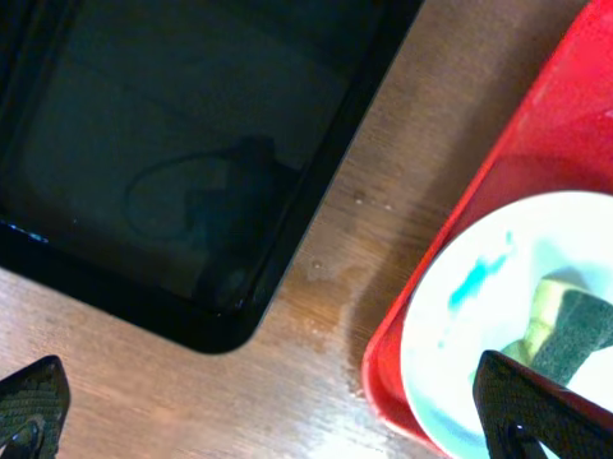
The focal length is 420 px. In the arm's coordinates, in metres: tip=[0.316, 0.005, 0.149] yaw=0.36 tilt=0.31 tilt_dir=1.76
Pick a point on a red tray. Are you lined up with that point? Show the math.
Red tray: at (593, 134)
Where the gripper would land: (258, 245)
Gap right in the image ~ 0.205 m
Gap up in the image ~ 0.069 m
Image right, in the arm's axes = (cos(yaw), sin(yaw)) = (cos(0.36), sin(0.36)) = (0.936, 0.352)
Image up, in the arm's axes = (-sin(yaw), cos(yaw)) = (-0.352, 0.936)
Move = gap right * image right + gap up * image up = 0.205 * (0.936, 0.352) + 0.069 * (-0.352, 0.936) = (0.168, 0.137) m
Goal = tip + move = (0.316, 0.005) + (0.168, 0.137) = (0.484, 0.142) m
Length of the move = sqrt(0.168**2 + 0.137**2) = 0.217 m
Lined up (within 0.02 m)? 0.217 >= 0.02, so no
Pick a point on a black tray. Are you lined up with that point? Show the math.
Black tray: at (141, 123)
Where the gripper would land: (258, 245)
Gap right in the image ~ -0.067 m
Gap up in the image ~ 0.071 m
Image right, in the arm's axes = (cos(yaw), sin(yaw)) = (cos(0.36), sin(0.36)) = (0.936, 0.352)
Image up, in the arm's axes = (-sin(yaw), cos(yaw)) = (-0.352, 0.936)
Move = gap right * image right + gap up * image up = -0.067 * (0.936, 0.352) + 0.071 * (-0.352, 0.936) = (-0.088, 0.043) m
Goal = tip + move = (0.316, 0.005) + (-0.088, 0.043) = (0.228, 0.048) m
Length of the move = sqrt((-0.088)**2 + 0.043**2) = 0.098 m
Lined up (within 0.02 m)? 0.098 >= 0.02, so no
